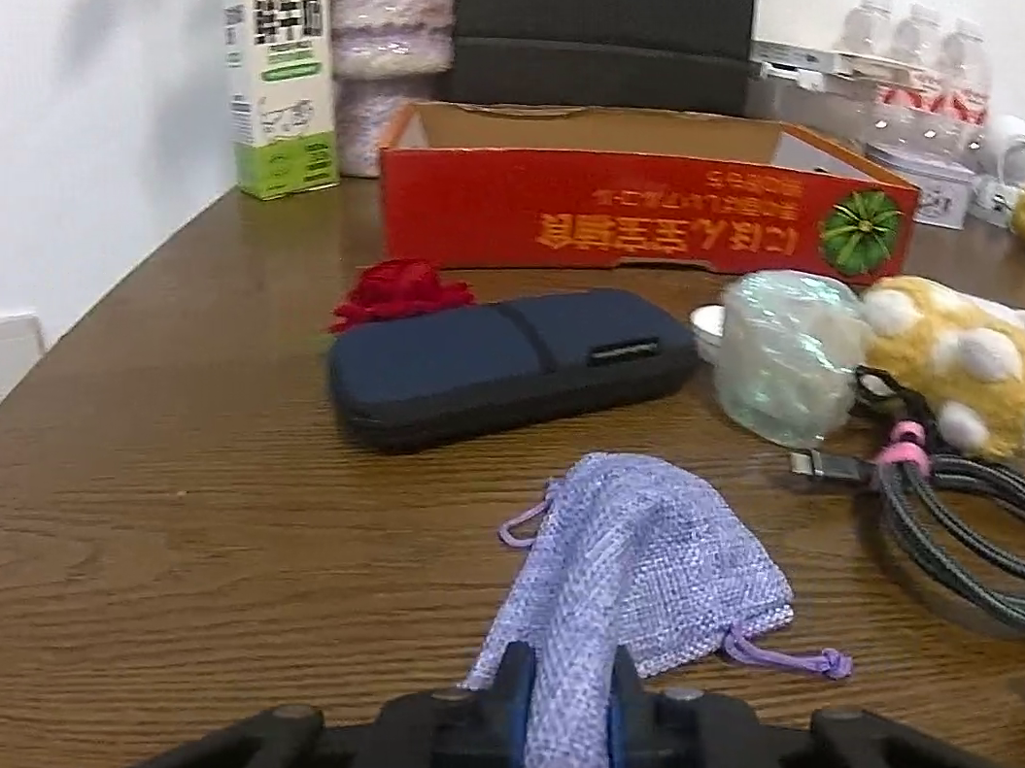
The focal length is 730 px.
Checking the brown table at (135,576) against the milk carton, the one with less depth is the brown table.
From the lens, the purple pouch is about 17.4 cm away.
Measured from the camera, the farther of the red flower and the vase is the vase.
End to end, the dark blue case spans about 13.7 cm.
The 3D distance between the milk carton at (282,97) and the red cardboard box at (641,204) comes to 32.9 cm.
